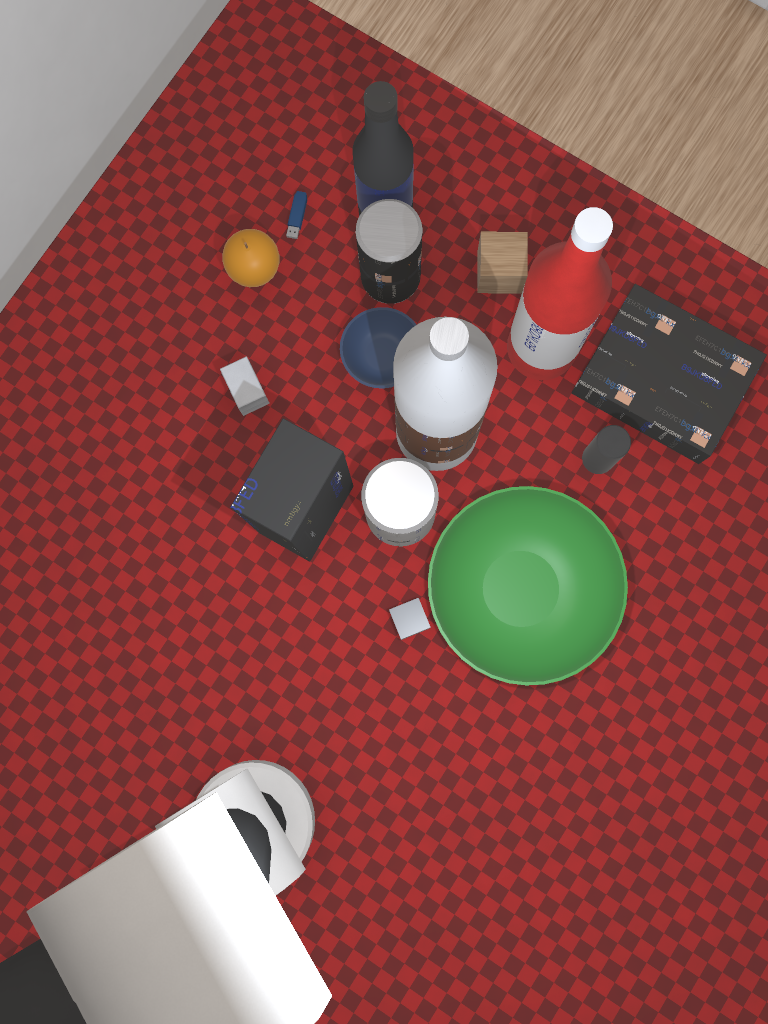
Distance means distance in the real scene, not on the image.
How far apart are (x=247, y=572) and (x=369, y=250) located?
0.355 metres

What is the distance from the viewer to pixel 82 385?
3.545 feet

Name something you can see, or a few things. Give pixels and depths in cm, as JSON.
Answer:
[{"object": "cube", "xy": [409, 618], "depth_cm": 100.2}, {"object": "bowl", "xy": [374, 345], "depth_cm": 107.6}]

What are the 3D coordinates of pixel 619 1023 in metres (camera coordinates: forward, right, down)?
(0.969, 0.231, 0.502)

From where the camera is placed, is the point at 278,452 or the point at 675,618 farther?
the point at 675,618

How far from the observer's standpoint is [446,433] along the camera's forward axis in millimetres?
887

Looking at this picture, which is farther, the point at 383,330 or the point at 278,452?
the point at 383,330

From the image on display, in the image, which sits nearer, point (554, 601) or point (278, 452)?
point (278, 452)

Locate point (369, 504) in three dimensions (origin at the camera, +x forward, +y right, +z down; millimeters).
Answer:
(942, -14, -7)

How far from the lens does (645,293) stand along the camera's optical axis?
3.401 ft

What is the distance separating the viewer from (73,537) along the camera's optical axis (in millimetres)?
1055

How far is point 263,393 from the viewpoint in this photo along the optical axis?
104.0cm

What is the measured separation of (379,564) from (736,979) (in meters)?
0.542

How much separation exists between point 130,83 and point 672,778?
0.984 meters

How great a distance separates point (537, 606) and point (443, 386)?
0.325 metres

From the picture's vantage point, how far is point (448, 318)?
0.759 m

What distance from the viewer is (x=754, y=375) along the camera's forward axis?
1.021 meters

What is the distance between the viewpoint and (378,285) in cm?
103.7
